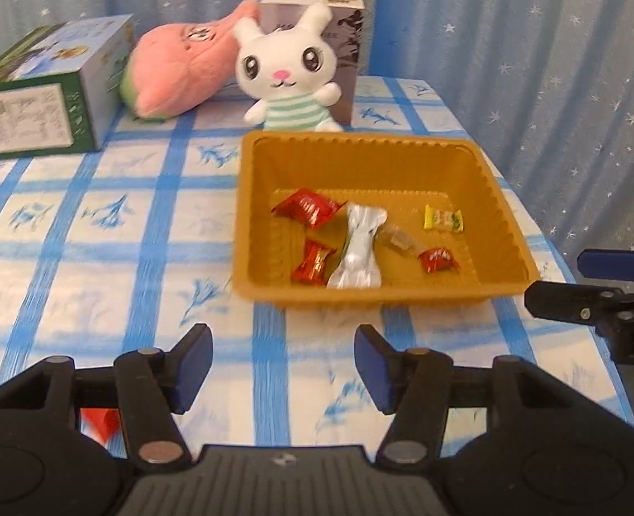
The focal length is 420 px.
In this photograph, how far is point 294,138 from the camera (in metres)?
0.439

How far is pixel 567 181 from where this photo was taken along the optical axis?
872 millimetres

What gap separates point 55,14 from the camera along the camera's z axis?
65.4cm

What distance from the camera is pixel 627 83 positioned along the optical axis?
657 millimetres

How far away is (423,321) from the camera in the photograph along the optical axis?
38.5 cm

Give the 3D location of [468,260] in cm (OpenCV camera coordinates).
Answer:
(16.6, 0.5, 43.6)

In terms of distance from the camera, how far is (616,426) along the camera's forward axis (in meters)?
0.060

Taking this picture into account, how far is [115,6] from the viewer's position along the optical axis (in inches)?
27.06

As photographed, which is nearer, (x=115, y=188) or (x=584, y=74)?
(x=115, y=188)

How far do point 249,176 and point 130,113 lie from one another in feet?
1.090

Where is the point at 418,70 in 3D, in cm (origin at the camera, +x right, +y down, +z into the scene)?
(20.6, -36.5, 74.7)

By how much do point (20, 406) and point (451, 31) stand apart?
0.823 meters

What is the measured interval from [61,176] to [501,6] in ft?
2.499

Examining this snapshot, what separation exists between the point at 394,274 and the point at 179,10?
2.148ft

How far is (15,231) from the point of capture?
0.397m

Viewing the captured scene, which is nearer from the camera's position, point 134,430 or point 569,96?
point 134,430

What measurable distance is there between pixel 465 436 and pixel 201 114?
0.546 metres

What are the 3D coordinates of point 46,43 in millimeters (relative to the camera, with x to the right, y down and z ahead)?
(-419, -331, 486)

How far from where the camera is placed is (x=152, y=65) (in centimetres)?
49.6

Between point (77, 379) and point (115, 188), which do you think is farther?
point (115, 188)

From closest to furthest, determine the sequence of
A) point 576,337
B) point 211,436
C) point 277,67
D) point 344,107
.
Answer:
point 211,436, point 576,337, point 277,67, point 344,107

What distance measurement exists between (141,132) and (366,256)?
0.380 metres

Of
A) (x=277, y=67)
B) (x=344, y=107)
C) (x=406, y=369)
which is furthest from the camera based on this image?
(x=344, y=107)
